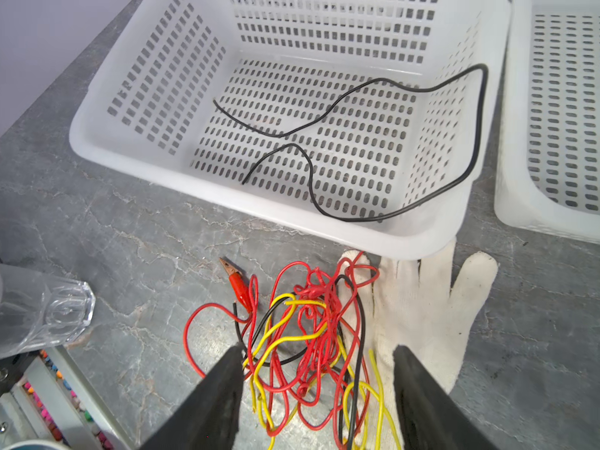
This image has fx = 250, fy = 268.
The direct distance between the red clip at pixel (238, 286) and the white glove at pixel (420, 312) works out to 17.9 centimetres.
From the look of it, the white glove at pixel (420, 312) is 21.9 centimetres from the camera.
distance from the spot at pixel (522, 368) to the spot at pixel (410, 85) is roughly 28.9 centimetres
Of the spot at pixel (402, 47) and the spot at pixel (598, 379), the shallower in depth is the spot at pixel (598, 379).
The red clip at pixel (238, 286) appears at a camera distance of 27.1 centimetres.
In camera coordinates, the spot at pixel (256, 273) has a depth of 27.9 centimetres.
